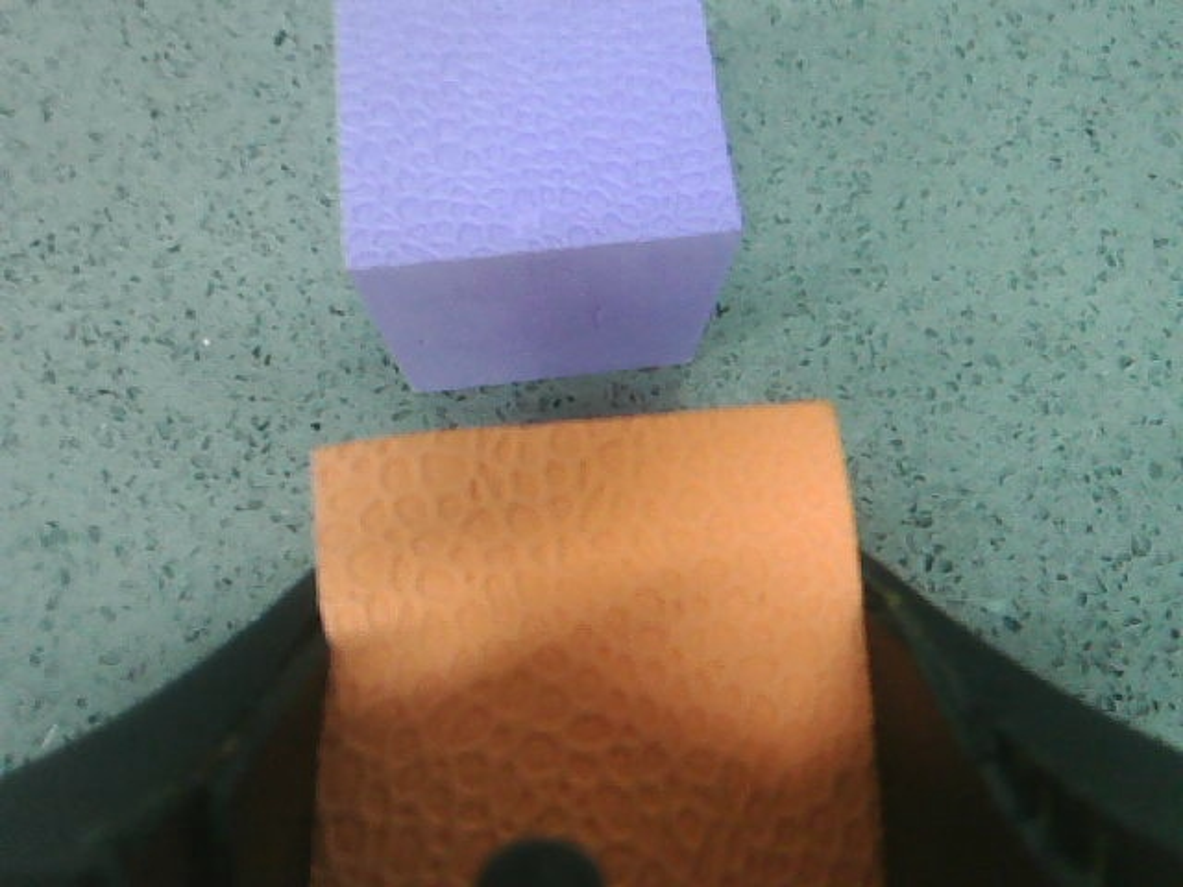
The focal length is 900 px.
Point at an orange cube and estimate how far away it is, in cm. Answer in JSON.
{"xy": [588, 647], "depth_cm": 9.4}
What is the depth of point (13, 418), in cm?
18.8
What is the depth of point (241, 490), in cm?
18.3
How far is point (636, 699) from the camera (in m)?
0.09
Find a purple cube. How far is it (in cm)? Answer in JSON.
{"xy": [538, 185], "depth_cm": 13.8}
